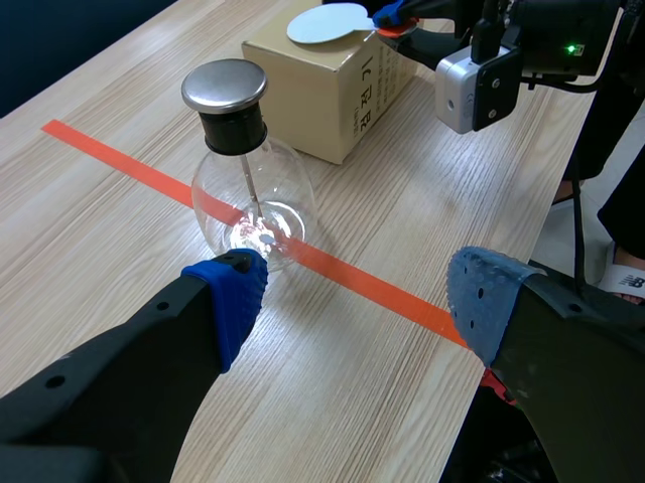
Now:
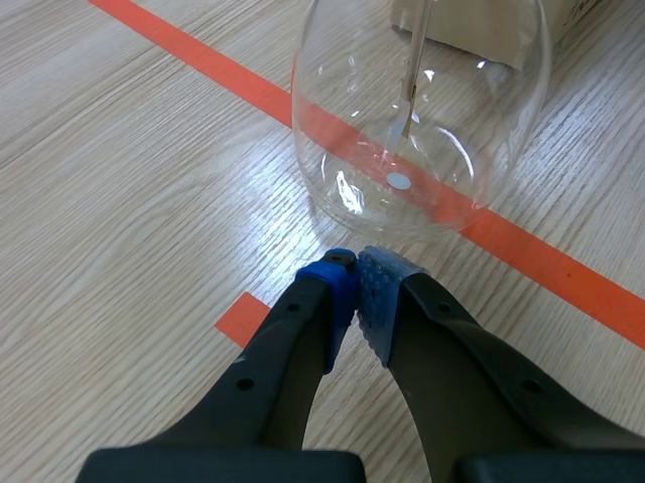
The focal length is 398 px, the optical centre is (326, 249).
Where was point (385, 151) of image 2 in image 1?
[258, 222]
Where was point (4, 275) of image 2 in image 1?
[44, 324]
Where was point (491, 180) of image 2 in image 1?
[317, 231]
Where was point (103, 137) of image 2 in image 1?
[91, 234]
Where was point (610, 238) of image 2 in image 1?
[376, 254]
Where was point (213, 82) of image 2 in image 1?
[155, 190]
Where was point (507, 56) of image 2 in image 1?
[327, 157]
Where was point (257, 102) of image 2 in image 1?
[184, 201]
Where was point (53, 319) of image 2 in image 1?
[78, 343]
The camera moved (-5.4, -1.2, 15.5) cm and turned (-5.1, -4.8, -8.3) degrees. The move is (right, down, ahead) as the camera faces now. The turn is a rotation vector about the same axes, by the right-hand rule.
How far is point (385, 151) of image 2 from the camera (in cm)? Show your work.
Match in image 1: (258, 222)
Lens distortion: small
Without the rotation = (258, 222) rotated by (5.1, 4.8, 8.3) degrees = (298, 179)
Shift in x = 298 - 385 = -87 px
Pixels from centre = 298 - 326 = -28 px
Depth = (focal length × move right - pixels from centre × move ahead) / shift = (398 × (-5.4) - (-28) × 15.5) / (-87) = (-2149.2 - (-434)) / (-87) = -1715.2 / (-87) = 19.7 cm
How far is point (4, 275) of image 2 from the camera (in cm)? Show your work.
Match in image 1: (44, 324)
Lens distortion: small
Without the rotation = (44, 324) rotated by (5.1, 4.8, 8.3) degrees = (89, 248)
Shift in x = 89 - 4 = 85 px
Pixels from centre = 89 - 326 = -237 px
Depth = (focal length × move right - pixels from centre × move ahead) / shift = (398 × (-5.4) - (-237) × 15.5) / 85 = (-2149.2 - (-3673.5)) / 85 = 1524.3 / 85 = 17.9 cm
